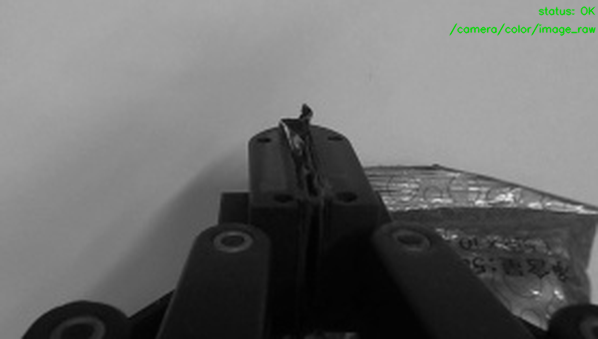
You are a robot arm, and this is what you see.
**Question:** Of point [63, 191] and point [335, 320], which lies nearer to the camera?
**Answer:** Point [335, 320].

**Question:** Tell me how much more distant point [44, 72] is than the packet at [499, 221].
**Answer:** About 1.2 inches.

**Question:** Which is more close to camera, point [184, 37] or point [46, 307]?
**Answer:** Point [46, 307].

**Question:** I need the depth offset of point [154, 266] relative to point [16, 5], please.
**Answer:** About -0.9 inches.

